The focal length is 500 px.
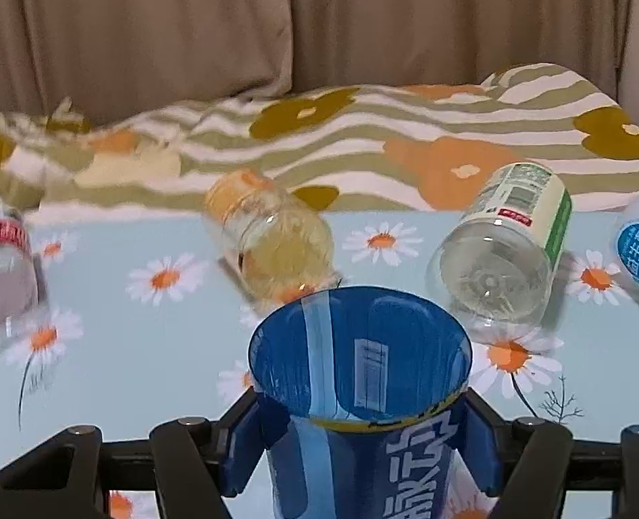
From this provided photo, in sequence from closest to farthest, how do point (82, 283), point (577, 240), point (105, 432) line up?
point (105, 432) → point (577, 240) → point (82, 283)

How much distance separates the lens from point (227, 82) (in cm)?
137.8

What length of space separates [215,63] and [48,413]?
130.2 centimetres

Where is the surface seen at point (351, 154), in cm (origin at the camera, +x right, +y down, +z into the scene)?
(5.2, -17.6, 83.0)

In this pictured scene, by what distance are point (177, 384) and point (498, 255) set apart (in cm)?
17.6

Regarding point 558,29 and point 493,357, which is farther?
point 558,29

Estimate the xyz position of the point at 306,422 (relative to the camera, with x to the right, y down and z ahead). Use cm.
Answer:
(-0.3, 3.6, 10.7)

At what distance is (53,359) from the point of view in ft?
0.915

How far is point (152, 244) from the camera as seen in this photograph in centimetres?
38.1

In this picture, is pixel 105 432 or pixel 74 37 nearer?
pixel 105 432

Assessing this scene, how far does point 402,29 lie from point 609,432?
1375 mm

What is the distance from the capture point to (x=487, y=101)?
1.138 m

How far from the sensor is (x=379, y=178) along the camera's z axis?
759mm

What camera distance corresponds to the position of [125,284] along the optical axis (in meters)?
0.340

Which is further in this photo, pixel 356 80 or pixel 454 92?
pixel 356 80

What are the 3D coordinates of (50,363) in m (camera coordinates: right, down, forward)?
(-0.167, 0.062, 0.275)

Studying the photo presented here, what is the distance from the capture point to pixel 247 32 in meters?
1.299

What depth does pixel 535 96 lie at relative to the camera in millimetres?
1100

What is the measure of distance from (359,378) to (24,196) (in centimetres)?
105.7

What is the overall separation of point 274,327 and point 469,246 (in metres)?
0.136

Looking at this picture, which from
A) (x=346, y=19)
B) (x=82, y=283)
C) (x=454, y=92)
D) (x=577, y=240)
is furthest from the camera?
(x=346, y=19)

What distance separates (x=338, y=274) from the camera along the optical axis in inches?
12.47

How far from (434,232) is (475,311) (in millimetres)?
98
